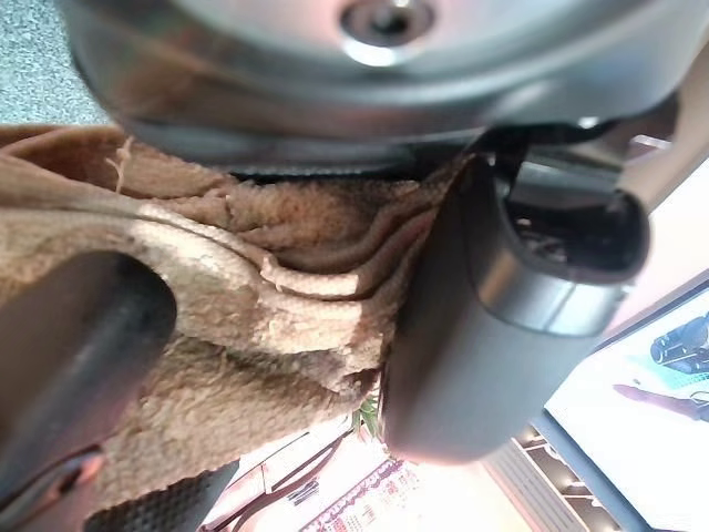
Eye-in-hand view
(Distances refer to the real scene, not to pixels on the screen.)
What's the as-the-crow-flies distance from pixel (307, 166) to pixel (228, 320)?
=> Close to 4.3 cm.
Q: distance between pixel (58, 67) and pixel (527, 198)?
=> Approximately 66.6 cm.
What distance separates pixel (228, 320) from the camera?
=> It's 8.3 cm away.
